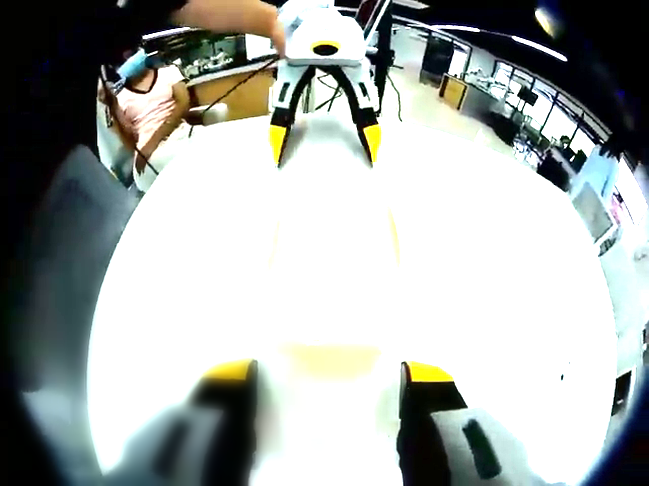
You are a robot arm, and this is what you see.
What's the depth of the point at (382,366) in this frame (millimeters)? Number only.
139
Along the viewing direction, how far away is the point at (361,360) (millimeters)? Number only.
139
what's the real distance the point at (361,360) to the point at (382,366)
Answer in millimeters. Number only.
17
